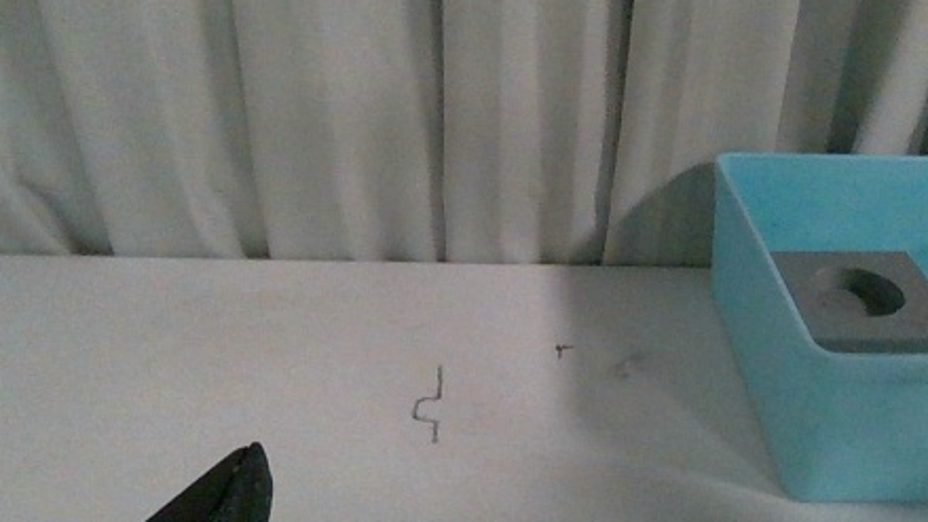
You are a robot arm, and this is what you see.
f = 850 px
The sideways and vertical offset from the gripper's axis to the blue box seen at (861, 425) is 15.8 centimeters to the right and 19.8 centimeters down.
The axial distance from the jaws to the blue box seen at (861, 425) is 24.2 centimeters.
